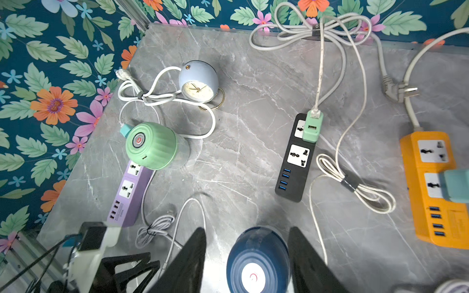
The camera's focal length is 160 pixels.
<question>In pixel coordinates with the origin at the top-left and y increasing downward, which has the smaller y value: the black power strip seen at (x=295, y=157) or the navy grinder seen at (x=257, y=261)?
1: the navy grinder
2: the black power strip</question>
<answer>2</answer>
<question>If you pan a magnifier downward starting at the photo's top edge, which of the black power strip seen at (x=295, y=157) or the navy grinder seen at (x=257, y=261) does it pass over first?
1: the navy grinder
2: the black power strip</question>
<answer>2</answer>
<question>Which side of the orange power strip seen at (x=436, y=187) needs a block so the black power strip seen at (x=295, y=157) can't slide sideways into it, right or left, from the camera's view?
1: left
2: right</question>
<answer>1</answer>
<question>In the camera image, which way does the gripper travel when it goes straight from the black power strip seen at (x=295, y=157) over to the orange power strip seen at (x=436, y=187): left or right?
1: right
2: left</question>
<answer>1</answer>
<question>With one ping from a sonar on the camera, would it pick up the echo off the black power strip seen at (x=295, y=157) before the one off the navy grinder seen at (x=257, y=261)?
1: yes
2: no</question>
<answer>2</answer>
